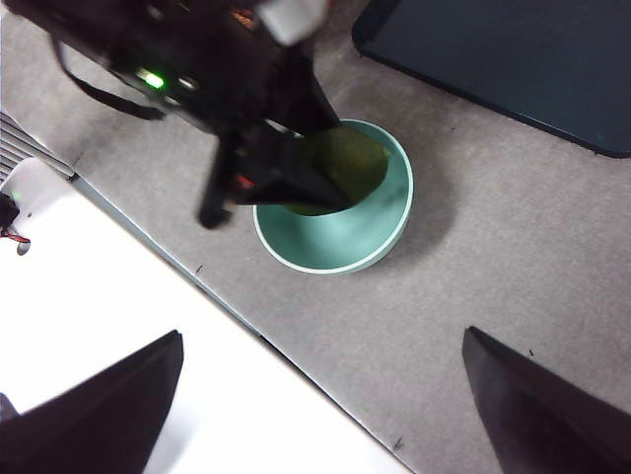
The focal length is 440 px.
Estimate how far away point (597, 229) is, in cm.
30.3
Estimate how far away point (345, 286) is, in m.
0.350
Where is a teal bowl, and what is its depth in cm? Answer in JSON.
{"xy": [347, 241], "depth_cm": 35.4}
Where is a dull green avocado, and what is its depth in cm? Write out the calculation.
Pixel: (347, 157)
Edges: (319, 133), (378, 185)
Size in the image = sqrt((378 - 319)^2 + (185 - 133)^2) = 79 px
Physical size: about 5.3 cm
Distance from the camera = focal length * physical size / size in the image = 440 * 5.3 / 79 = 29.5 cm
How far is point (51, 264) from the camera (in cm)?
46.1
